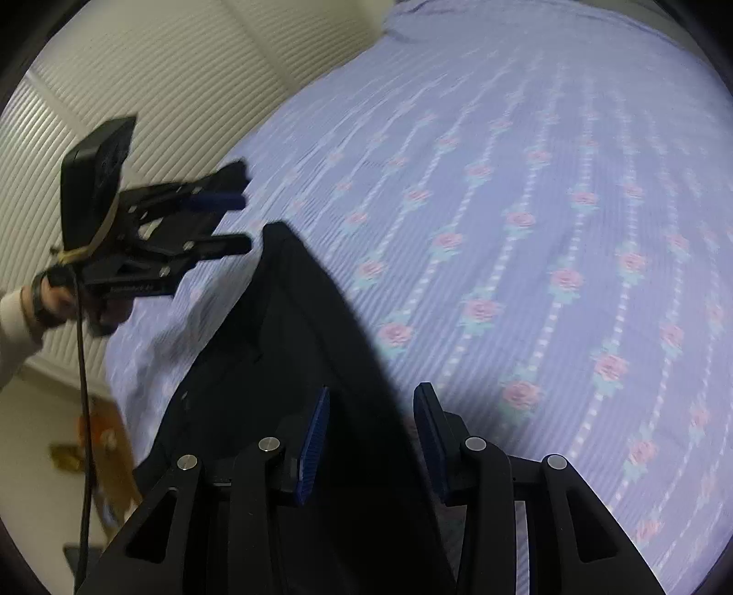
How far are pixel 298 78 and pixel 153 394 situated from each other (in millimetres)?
1520

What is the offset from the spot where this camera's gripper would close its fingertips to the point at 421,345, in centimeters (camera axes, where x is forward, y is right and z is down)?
(8.1, 3.8, -1.1)

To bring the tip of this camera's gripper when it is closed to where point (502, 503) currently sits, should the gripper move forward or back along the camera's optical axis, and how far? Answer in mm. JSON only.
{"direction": "back", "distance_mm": 81}

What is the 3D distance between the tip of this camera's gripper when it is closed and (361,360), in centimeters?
8.6

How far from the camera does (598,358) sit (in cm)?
15.0

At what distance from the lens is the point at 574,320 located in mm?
167

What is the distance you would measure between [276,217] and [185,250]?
19.0 centimetres

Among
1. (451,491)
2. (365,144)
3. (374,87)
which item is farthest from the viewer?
(374,87)

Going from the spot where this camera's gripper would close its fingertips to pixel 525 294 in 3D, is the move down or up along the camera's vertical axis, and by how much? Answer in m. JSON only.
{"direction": "up", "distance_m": 0.050}

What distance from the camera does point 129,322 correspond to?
47.6cm

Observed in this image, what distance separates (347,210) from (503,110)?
0.882 ft

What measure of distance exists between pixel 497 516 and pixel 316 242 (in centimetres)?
29.7

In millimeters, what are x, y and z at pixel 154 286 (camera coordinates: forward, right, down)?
(166, -162, -19)

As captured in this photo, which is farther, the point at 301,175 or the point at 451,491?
the point at 301,175

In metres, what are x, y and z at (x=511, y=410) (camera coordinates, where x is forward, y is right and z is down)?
(0.165, 0.096, 0.066)

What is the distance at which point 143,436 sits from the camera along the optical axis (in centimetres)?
31.2

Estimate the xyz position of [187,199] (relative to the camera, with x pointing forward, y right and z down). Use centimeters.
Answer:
(21.6, -17.7, -10.9)

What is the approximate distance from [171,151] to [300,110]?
2.298 feet

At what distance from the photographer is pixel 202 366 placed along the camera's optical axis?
0.958 ft

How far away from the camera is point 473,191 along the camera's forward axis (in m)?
0.248

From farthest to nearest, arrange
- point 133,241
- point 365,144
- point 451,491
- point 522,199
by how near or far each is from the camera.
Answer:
point 365,144, point 522,199, point 133,241, point 451,491

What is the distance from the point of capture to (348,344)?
22.3 centimetres

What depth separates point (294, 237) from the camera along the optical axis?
0.305 metres

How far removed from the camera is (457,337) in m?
0.201

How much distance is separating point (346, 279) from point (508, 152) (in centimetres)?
23.3

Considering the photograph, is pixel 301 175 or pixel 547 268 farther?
pixel 301 175
